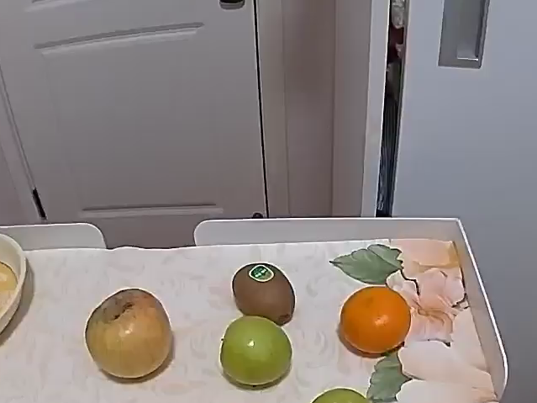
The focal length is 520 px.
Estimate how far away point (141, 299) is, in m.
0.383
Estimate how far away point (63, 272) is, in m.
0.495
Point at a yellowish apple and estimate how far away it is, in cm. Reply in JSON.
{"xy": [130, 334], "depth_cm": 36.8}
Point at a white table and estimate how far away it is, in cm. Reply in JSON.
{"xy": [493, 341], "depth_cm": 39.5}
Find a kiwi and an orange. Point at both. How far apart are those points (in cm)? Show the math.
Kiwi: pixel (264, 290), depth ≈ 43.7 cm
Orange: pixel (374, 320), depth ≈ 40.5 cm
Difference across the image ≈ 9.3 cm
Depth difference = 43.7 − 40.5 = 3.2 cm
Straight-line distance = √(difference across the image² + depth difference²) = √(9.3² + 3.2²) = 9.8 cm
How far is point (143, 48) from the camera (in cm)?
117.9
